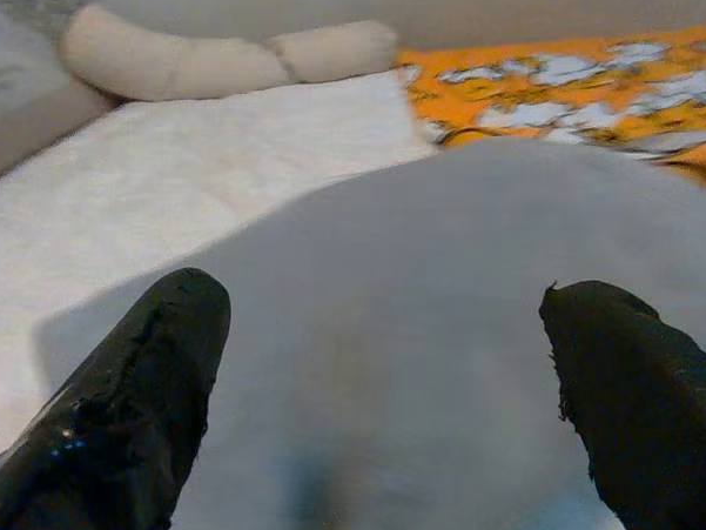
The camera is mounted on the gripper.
Input: Tell me the distance from the camera to the point at (349, 487). Answer in cm.
Output: About 14.6 cm
Input: Which is nearer in depth, the grey pillow at (445, 328) or the point at (196, 436)?
Output: The point at (196, 436)
Input: The point at (452, 362) is how far from the camera in cm?
Output: About 17.0 cm
Input: What depth does the camera see the point at (451, 250) at in cm?
Output: About 20.2 cm
Input: Identify the one closer to the camera: the point at (347, 254) or the point at (657, 355).
Output: The point at (657, 355)
Input: Give an estimate of the distance between the grey pillow at (445, 328) and the point at (451, 250). Answer in cm.
Output: About 4.0 cm
